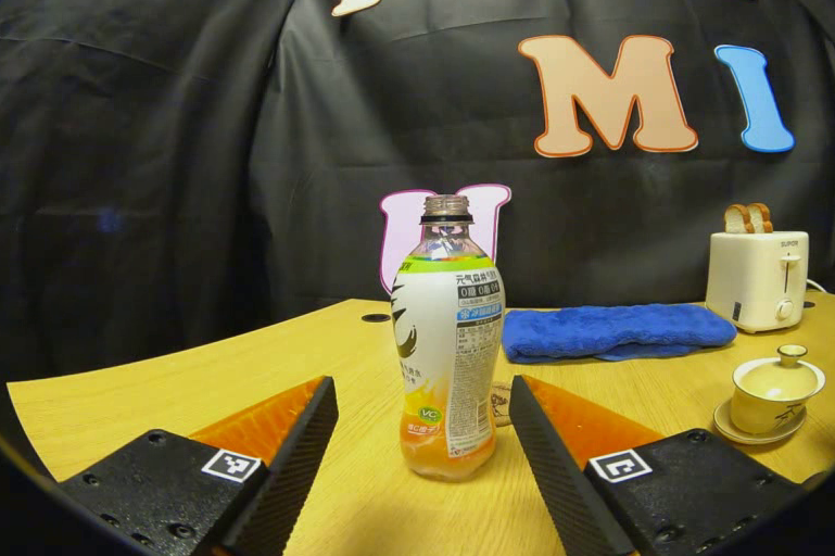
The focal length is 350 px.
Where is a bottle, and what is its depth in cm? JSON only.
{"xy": [448, 287], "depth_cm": 16.5}
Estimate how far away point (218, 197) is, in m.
0.749
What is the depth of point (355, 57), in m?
0.771
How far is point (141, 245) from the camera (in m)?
0.594
